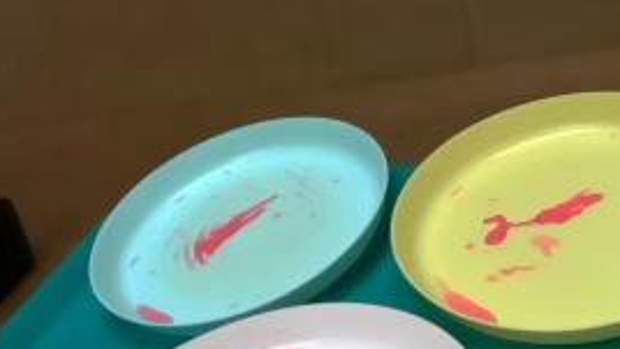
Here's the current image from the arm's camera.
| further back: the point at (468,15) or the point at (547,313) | point at (468,15) |
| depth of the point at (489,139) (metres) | 0.441 |
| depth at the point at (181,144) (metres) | 0.666 |
